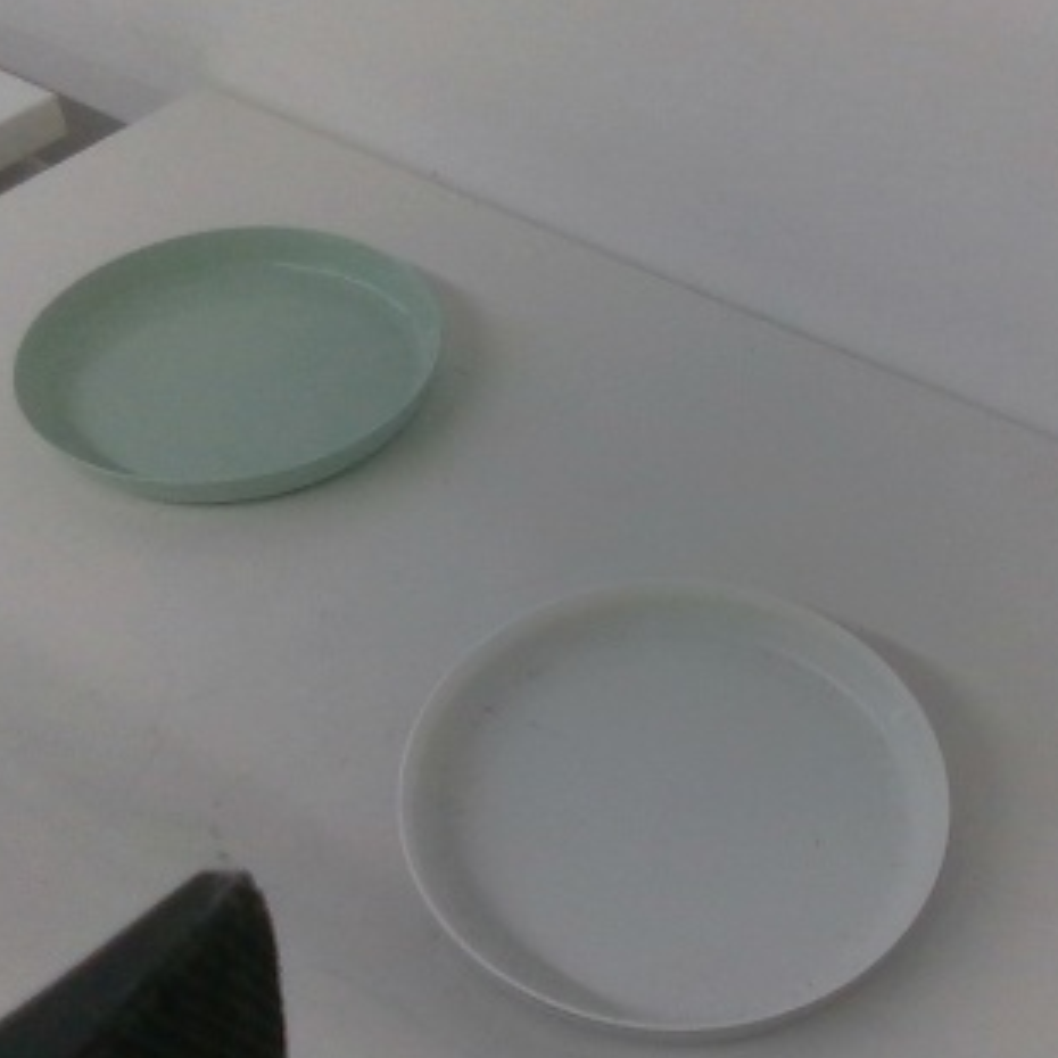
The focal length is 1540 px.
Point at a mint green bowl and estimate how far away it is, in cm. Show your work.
Location: (230, 360)
Edges: (15, 365), (435, 365)
Apparent size = 435 − 15 = 420 px
True size ≈ 18.0 cm
Distance = focal length × true size / apparent size = 1540 × 18.0 / 420 = 66.0 cm
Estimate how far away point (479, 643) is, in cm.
57.6
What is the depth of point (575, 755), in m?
0.559
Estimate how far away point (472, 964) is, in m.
0.505
